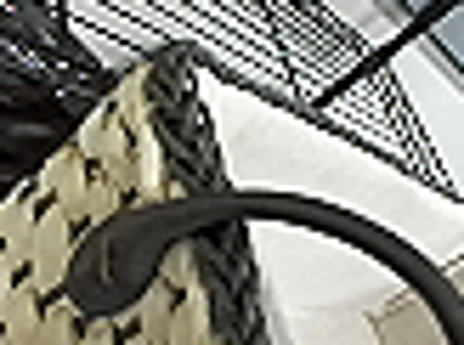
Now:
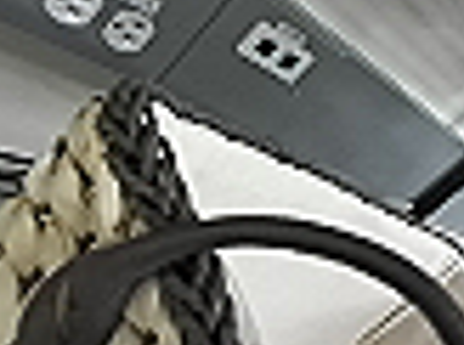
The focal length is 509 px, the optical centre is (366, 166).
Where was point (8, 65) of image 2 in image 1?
out of view
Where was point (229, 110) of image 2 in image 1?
out of view
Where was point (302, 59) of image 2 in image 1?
out of view
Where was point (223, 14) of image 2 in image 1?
out of view
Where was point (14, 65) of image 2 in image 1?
out of view
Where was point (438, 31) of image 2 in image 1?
out of view
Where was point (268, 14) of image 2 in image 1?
out of view
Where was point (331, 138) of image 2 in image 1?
out of view
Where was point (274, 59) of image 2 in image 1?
out of view
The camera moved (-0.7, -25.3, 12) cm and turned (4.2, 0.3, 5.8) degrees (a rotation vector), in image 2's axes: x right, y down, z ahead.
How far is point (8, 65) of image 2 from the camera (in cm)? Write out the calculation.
In image 1: out of view, so can't triangulate
Estimated depth ≈ 38.2 cm
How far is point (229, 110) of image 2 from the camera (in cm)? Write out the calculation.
In image 1: out of view, so can't triangulate
Estimated depth ≈ 45.4 cm
